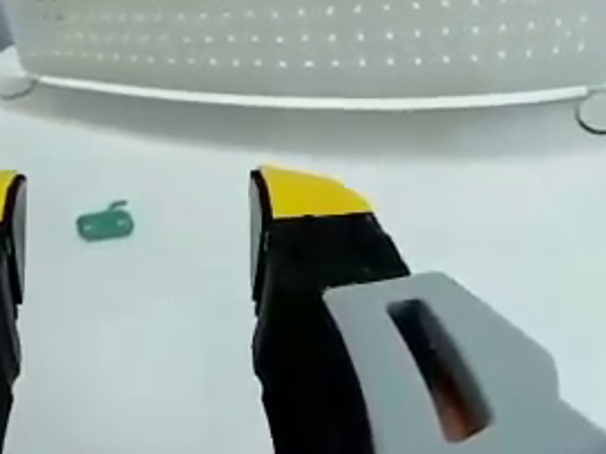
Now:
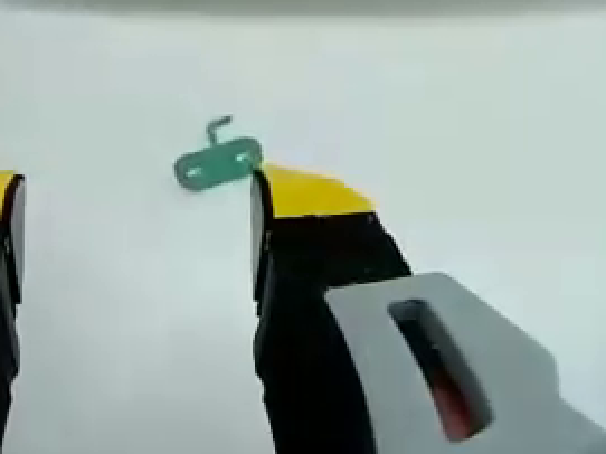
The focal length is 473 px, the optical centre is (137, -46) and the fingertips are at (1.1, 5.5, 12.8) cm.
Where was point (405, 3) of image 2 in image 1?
[321, 143]
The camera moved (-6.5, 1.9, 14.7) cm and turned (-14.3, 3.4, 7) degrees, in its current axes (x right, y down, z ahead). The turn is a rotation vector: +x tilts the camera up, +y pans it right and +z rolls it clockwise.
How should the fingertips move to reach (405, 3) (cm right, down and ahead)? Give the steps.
Same point in image 1: (321, 143)
Lens distortion: too large to triangulate
Depth by eye ≈ 27.6 cm
Right of the camera ≈ 17.8 cm
Down from the camera ≈ 3.3 cm
From the fingertips = (right, down, depth) - fingertips = (17.8, 3.3, 27.6) - (1.1, 5.5, 12.8) = (16.7, -2.2, 14.8) cm
Between the fingers? no
